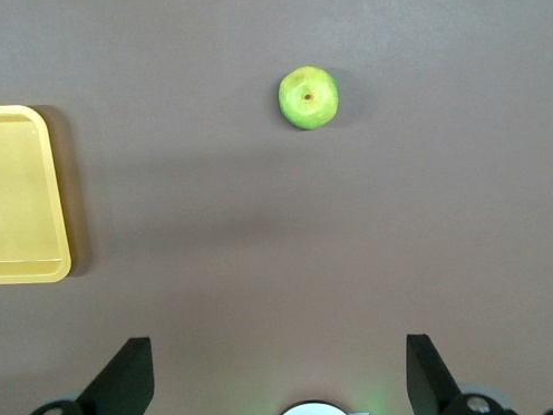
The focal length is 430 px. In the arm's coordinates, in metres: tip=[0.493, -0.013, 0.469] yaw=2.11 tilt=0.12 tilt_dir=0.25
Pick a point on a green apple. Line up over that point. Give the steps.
Green apple: at (309, 98)
Spot straight below the gripper: (308, 153)
Gap right in the image ≈ 0.003 m
Gap up in the image ≈ 0.079 m
Image right, in the arm's axes = (cos(yaw), sin(yaw)) = (cos(2.11), sin(2.11)) = (-0.513, 0.858)
Image up, in the arm's axes = (-sin(yaw), cos(yaw)) = (-0.858, -0.513)
Move = gap right × image right + gap up × image up = 0.003 × (-0.513, 0.858) + 0.079 × (-0.858, -0.513) = (-0.069, -0.038) m
Goal = tip + move = (0.493, -0.013) + (-0.069, -0.038) = (0.424, -0.051) m
Distance to move = √((-0.069)² + (-0.038)²) = 0.079 m
Lined up before moving (within 0.02 m)? 0.079 ≥ 0.02, so no
